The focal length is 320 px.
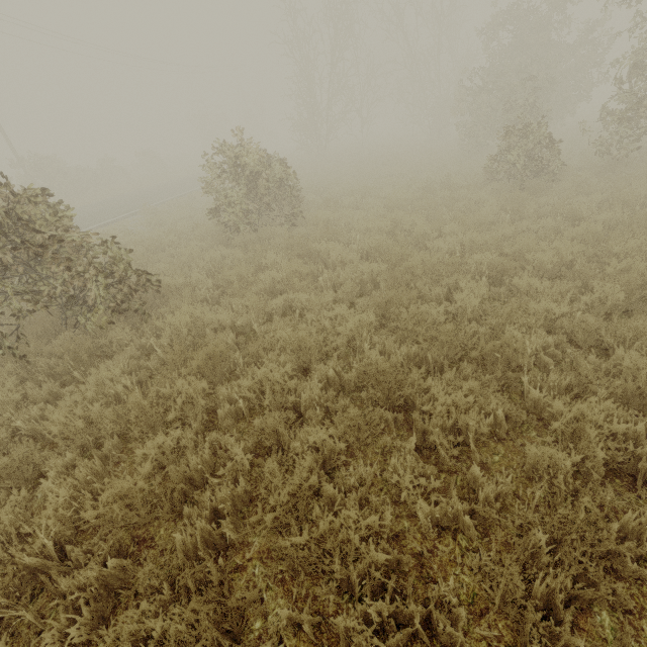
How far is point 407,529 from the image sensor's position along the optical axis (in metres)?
2.73

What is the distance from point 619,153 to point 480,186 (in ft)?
13.4

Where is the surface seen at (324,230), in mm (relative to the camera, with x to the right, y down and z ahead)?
(14, -2493, 8719)

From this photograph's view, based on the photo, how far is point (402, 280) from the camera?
18.7ft

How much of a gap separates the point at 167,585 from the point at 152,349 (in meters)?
4.00

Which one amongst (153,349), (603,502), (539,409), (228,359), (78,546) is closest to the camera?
(603,502)

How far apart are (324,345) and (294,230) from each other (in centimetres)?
565

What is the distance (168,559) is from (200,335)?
3.49 metres

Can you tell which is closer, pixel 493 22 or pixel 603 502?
pixel 603 502

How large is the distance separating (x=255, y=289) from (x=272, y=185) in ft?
13.0

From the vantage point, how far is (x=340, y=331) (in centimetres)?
461

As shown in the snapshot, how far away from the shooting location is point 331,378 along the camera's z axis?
4102 millimetres

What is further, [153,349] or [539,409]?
[153,349]

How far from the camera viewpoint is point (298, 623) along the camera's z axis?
2.30 metres

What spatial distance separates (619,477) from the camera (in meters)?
2.86

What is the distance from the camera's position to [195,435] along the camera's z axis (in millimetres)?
3707

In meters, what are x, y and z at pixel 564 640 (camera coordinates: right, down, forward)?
(1.43, 1.88, 1.92)

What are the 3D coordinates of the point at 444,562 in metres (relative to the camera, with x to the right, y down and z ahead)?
(0.93, 1.84, 2.50)

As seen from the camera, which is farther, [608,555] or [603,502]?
[603,502]

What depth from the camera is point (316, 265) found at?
790cm

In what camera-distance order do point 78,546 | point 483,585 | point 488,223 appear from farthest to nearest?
point 488,223, point 78,546, point 483,585

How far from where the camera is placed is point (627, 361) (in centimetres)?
337
